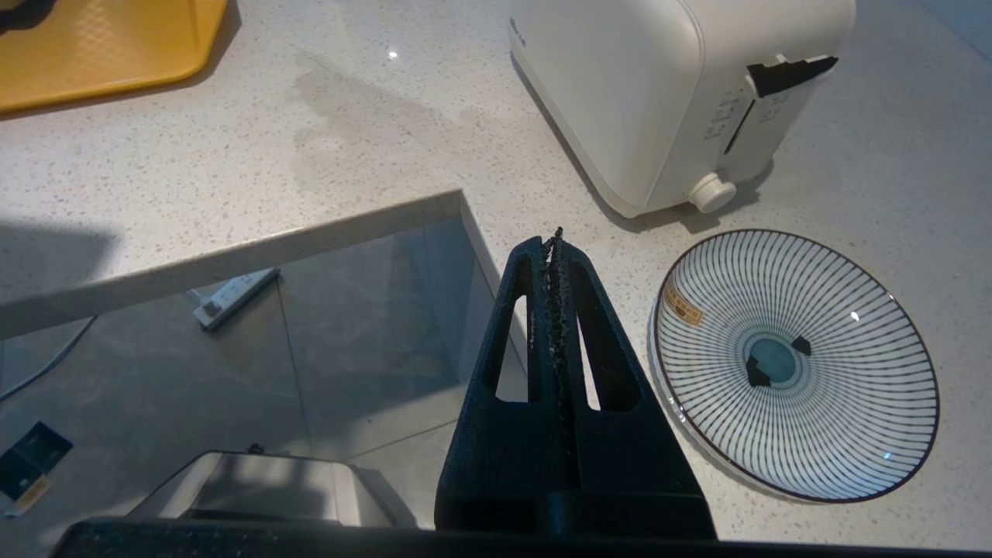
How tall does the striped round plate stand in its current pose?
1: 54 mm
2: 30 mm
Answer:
2
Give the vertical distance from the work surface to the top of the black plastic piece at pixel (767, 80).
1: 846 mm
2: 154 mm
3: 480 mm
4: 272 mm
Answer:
2
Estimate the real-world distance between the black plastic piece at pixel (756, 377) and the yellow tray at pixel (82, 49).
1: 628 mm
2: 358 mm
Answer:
1
